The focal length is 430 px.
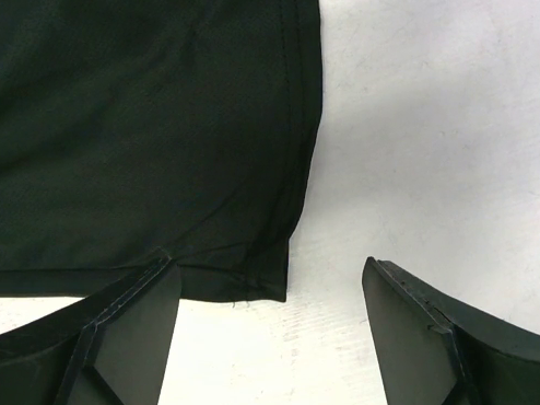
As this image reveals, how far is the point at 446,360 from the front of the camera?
0.081 metres

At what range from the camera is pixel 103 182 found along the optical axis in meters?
0.188

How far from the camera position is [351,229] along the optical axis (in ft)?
0.633

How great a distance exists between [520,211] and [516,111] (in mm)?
45

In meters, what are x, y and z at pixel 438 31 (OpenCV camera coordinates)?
(0.065, -0.066, 0.165)

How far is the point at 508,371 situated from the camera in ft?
0.195

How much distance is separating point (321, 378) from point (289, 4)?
176mm

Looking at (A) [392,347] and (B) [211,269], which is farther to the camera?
(B) [211,269]

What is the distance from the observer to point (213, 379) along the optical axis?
223mm

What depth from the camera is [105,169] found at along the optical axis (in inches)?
7.33

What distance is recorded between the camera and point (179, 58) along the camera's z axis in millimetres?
171

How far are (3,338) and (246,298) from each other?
5.33 inches

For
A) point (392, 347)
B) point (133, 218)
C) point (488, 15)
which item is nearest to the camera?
point (392, 347)

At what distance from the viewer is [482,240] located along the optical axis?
0.632 ft

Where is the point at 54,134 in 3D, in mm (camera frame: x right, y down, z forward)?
(-91, -29, 182)

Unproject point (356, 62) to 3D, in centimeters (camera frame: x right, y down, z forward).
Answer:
(3.4, -5.5, 17.0)

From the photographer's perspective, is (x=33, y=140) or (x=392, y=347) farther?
(x=33, y=140)

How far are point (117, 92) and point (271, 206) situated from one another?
0.079 metres

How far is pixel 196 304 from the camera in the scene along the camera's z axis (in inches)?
8.22

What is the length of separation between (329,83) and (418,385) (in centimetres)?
11.8

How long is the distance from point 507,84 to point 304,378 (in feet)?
0.545

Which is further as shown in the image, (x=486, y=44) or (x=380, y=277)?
(x=486, y=44)

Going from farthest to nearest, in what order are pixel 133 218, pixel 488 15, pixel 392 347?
pixel 133 218 → pixel 488 15 → pixel 392 347
